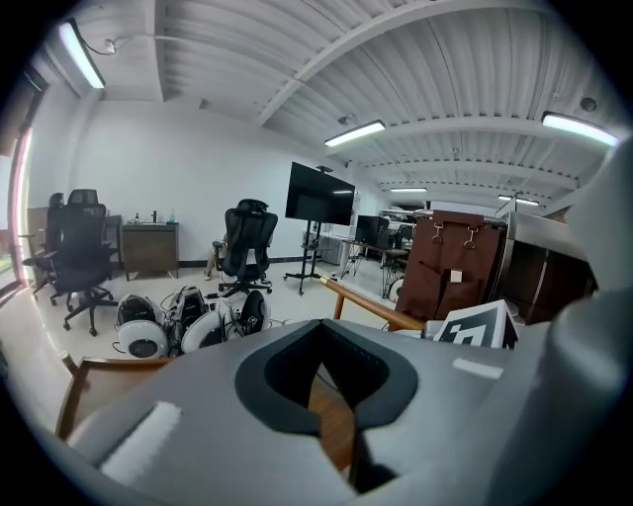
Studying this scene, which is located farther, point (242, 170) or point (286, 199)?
point (286, 199)

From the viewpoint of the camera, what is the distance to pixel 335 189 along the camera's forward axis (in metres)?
2.188

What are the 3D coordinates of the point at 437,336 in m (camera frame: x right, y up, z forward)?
(0.107, -0.077, 0.099)

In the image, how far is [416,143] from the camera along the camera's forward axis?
2.292m

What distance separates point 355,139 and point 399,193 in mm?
2786

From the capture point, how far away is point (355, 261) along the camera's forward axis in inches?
150.88

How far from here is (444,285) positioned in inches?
13.78

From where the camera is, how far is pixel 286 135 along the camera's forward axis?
2.617m

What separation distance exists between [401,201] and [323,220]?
3.888 metres

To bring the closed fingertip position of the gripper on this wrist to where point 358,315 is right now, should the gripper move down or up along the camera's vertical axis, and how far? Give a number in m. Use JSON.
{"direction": "down", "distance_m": 0.699}

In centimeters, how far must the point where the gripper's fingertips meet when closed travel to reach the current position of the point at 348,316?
164.7

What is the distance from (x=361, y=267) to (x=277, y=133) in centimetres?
352.3

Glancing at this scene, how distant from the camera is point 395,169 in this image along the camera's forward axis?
3.529 m

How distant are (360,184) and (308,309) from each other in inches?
153.19

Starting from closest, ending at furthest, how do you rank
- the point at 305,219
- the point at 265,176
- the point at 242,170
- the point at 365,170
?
the point at 305,219
the point at 242,170
the point at 265,176
the point at 365,170

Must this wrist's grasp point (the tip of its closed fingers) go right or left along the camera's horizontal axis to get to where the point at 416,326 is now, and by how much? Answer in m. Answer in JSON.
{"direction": "right", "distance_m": 0.192}

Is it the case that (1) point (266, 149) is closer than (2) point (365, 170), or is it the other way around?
(1) point (266, 149)

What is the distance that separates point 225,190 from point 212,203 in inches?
11.94

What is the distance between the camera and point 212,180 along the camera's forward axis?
199.8 centimetres

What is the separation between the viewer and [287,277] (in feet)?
7.713

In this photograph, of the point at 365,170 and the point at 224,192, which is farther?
the point at 365,170

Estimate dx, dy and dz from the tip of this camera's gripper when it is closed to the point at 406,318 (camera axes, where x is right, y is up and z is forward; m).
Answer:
(0.180, -0.092, 0.159)

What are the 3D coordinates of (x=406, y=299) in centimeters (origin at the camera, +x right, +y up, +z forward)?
(34.0, -18.9, 49.3)

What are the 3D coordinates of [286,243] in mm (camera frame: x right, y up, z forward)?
(-644, 133, 3147)

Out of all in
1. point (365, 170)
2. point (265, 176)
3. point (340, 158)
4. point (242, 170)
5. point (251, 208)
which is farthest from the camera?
point (365, 170)

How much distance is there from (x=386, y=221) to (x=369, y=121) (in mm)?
1825

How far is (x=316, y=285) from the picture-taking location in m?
2.296
